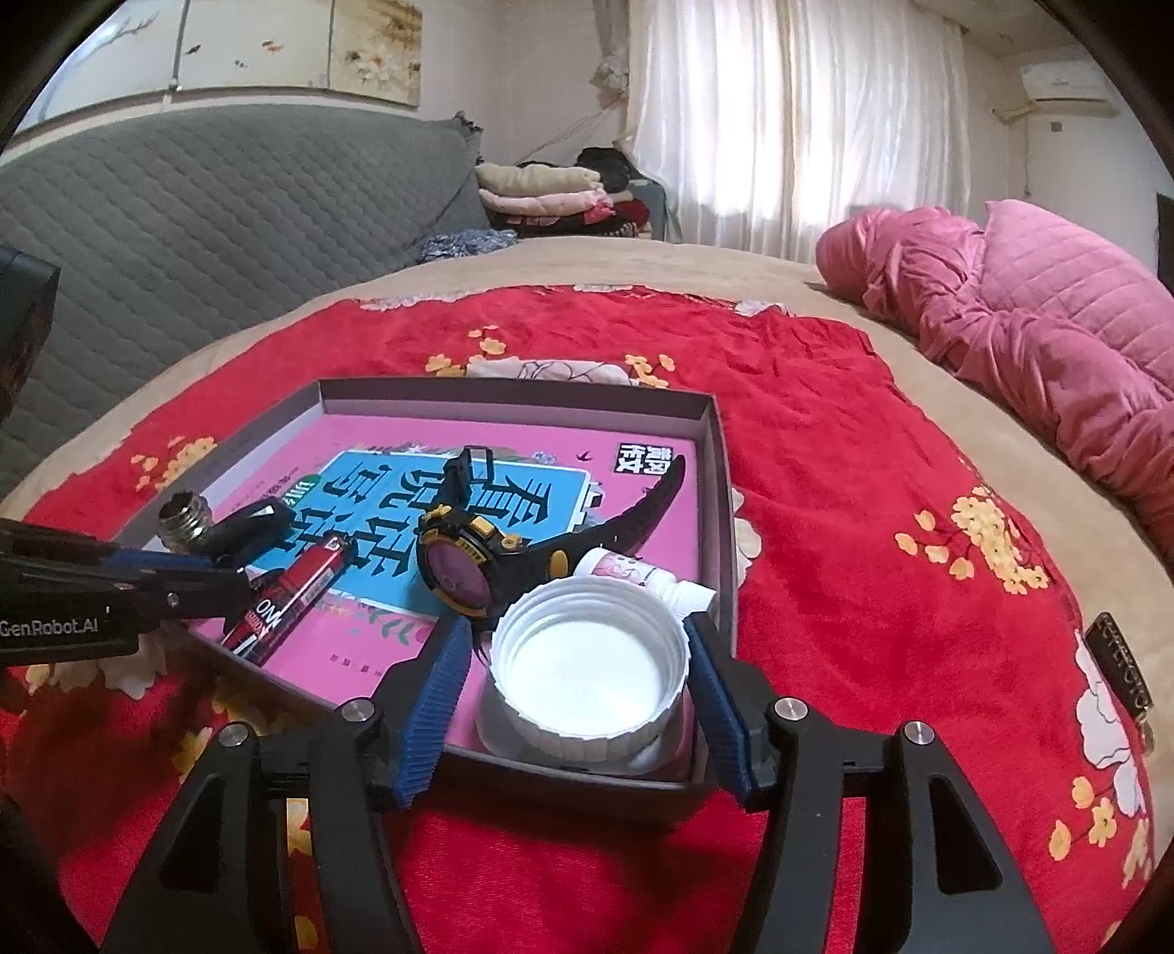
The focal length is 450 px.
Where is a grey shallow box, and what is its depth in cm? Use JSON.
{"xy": [723, 485], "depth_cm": 18.6}
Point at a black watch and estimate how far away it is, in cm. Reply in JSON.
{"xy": [470, 558], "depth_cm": 14.1}
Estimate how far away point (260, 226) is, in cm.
64.3
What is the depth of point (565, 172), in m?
1.492
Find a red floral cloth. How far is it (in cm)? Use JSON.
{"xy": [844, 514], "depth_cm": 21.4}
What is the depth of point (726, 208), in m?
2.128
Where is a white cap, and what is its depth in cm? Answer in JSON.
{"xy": [591, 661], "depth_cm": 11.0}
